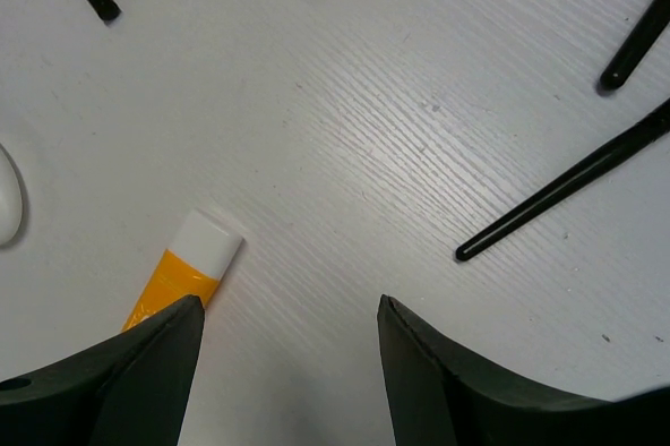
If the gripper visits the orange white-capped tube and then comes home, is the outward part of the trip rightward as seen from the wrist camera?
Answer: no
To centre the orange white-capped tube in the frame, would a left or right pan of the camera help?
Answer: left
